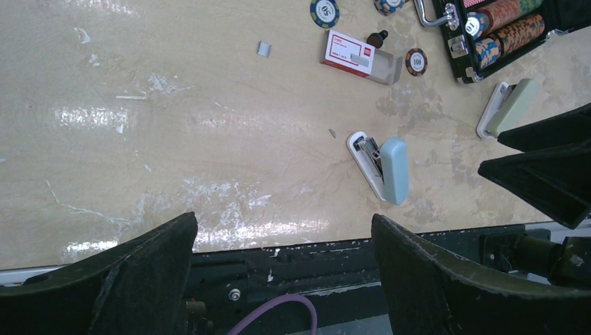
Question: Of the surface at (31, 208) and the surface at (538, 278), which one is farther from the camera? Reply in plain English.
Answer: the surface at (538, 278)

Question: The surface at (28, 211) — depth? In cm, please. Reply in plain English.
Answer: The surface at (28, 211) sits about 26.3 cm away.

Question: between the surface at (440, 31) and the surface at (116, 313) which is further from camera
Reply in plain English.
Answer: That's the surface at (440, 31).

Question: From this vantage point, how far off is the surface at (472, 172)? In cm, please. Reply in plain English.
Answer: 49.8 cm.

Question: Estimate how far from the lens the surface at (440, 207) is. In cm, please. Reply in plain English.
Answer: The camera is 47.3 cm from the surface at (440, 207).

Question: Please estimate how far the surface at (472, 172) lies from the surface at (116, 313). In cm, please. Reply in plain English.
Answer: Roughly 53.8 cm.

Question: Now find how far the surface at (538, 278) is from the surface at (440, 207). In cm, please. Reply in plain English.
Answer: approx 26.7 cm

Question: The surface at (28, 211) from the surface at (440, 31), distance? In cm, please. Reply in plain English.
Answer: It's about 54.2 cm.

